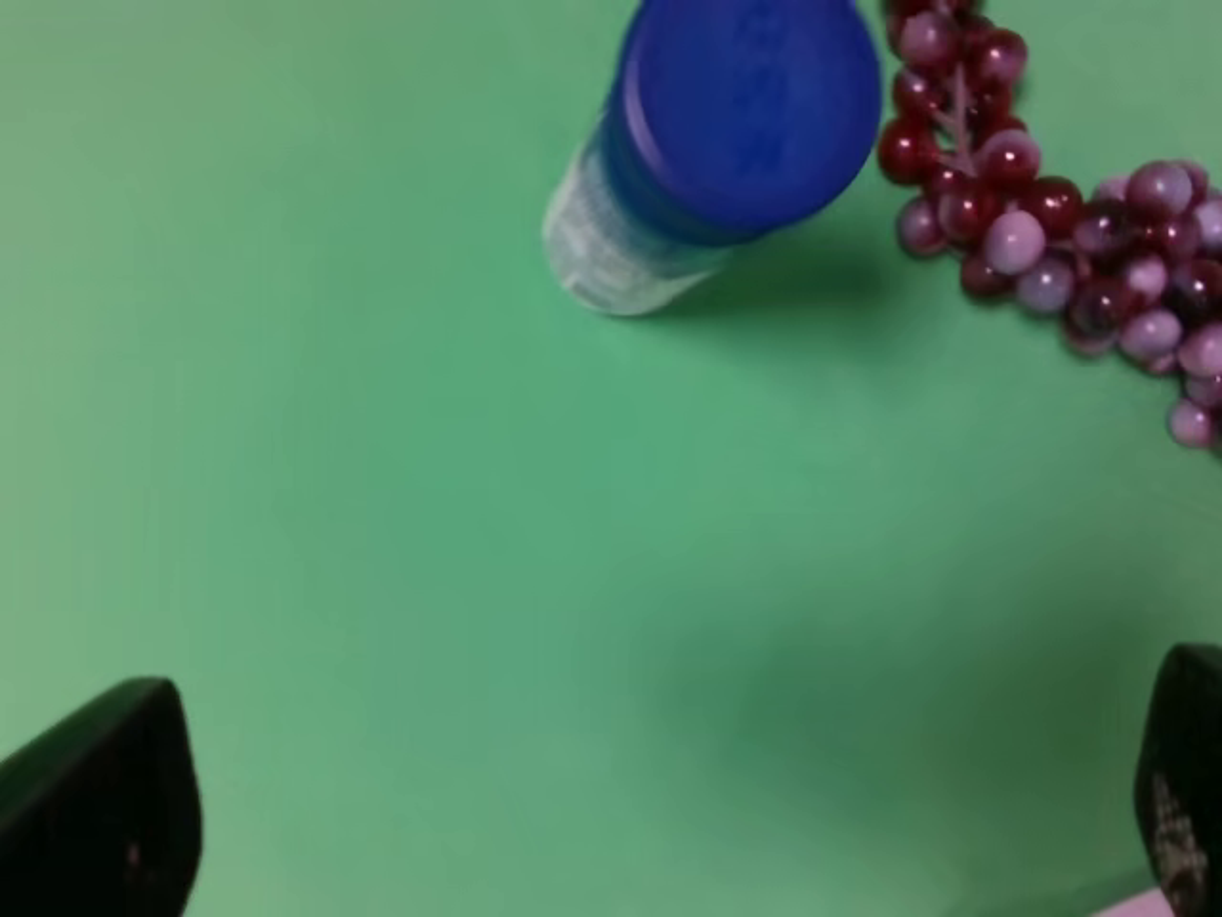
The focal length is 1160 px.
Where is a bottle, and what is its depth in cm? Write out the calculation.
Location: (739, 115)
Endpoints: (606, 101), (827, 201)
Apparent size = √((827 − 606)² + (201 − 101)²) = 243 px
Physical size ≈ 4.5 cm
Depth = focal length × physical size ÷ apparent size = 1160 × 4.5 ÷ 243 = 21.5 cm
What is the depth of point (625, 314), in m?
0.38
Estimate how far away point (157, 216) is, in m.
0.36
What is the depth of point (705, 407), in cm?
39.0
